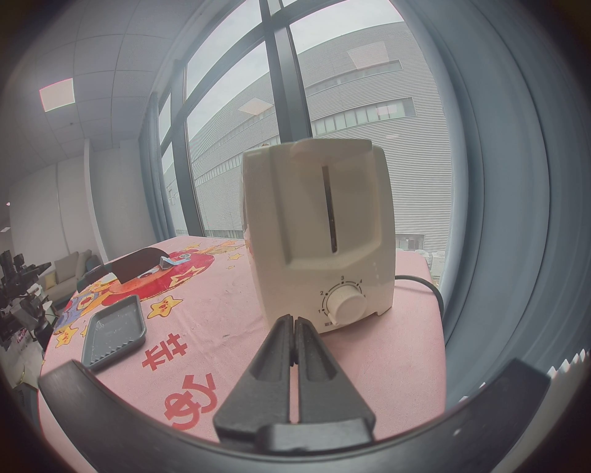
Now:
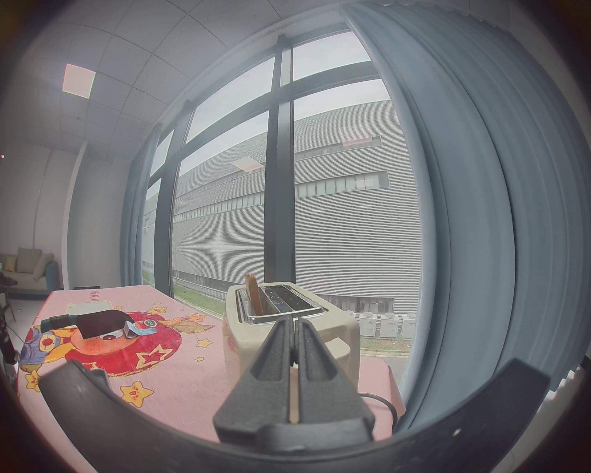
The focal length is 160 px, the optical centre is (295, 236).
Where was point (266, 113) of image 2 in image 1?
[262, 45]
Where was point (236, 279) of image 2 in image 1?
hidden
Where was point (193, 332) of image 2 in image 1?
[225, 252]
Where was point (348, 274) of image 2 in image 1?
hidden
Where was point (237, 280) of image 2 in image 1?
hidden
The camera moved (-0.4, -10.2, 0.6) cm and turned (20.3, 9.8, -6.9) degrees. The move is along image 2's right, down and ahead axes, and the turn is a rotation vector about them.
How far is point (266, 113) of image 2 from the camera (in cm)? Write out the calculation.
Match in image 1: (262, 45)
Lens distortion: too large to triangulate
Depth by eye ≈ 92.0 cm
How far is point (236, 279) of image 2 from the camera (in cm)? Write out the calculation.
Match in image 1: hidden, so can't triangulate
Depth by eye ≈ 92.0 cm
